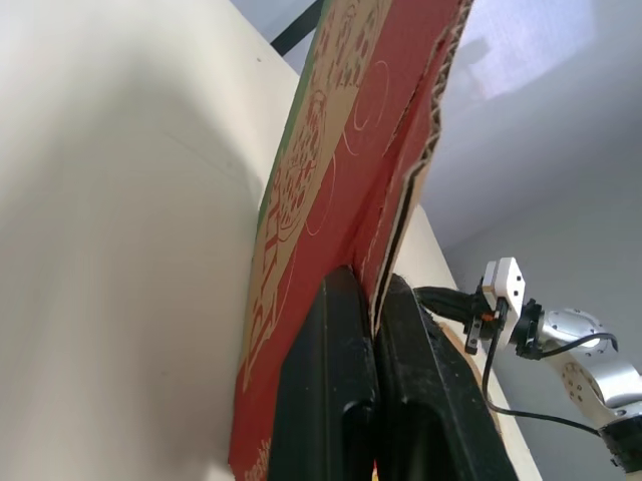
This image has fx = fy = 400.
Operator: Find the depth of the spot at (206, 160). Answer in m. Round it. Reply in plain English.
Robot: Roughly 0.33 m from the viewpoint.
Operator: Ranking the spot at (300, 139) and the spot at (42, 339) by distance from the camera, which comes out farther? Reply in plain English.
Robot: The spot at (300, 139) lies farther out.
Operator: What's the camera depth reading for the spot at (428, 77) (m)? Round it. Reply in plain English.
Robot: I'd say 0.07 m.
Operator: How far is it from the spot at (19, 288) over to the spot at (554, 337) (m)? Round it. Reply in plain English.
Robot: I'd say 0.45 m.
